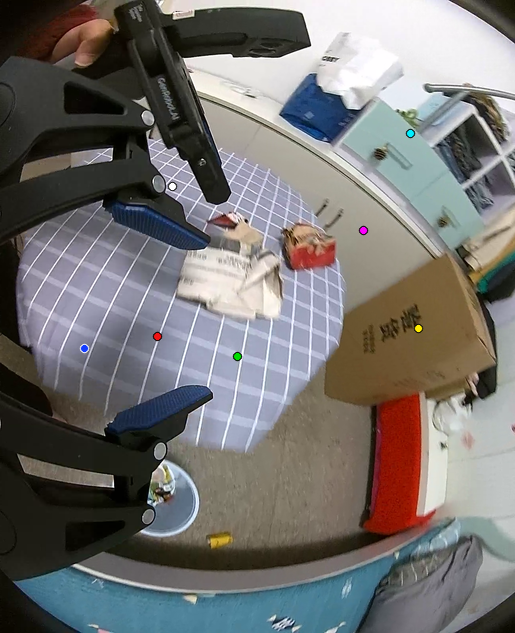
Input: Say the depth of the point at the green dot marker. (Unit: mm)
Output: 288
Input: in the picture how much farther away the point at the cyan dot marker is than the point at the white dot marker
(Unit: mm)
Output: 210
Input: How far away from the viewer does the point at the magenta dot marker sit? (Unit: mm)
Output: 879
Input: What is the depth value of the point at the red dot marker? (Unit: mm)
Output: 248
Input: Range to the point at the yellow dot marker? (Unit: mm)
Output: 858
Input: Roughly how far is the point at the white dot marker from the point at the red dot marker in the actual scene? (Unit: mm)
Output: 273
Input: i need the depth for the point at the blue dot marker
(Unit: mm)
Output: 198
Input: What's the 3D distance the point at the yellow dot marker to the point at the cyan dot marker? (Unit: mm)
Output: 764
